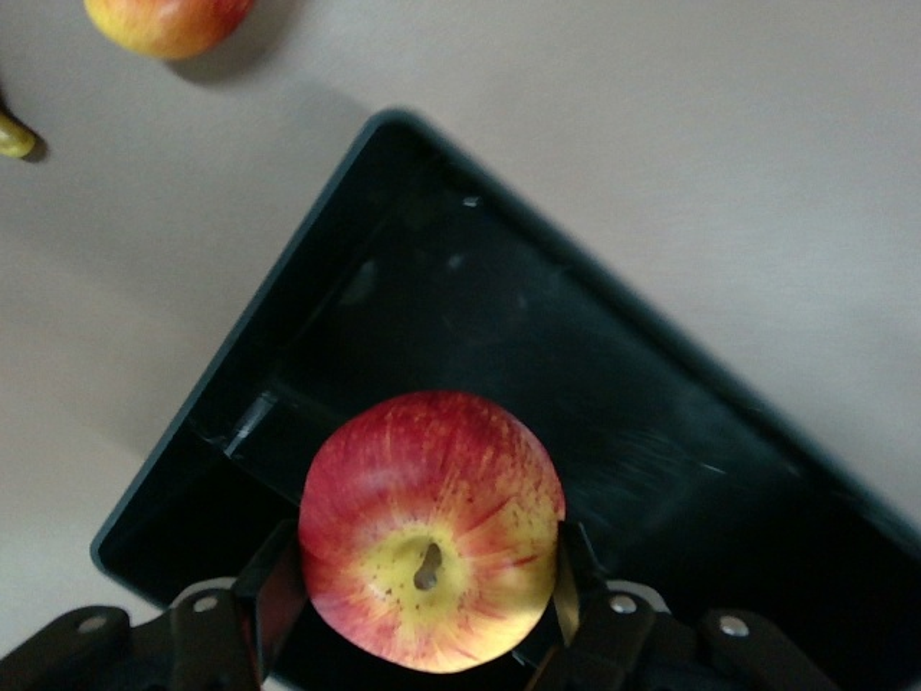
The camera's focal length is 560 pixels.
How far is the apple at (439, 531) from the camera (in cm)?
14.2
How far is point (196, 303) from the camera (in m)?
0.313
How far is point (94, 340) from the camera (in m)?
0.326
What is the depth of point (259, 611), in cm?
11.9
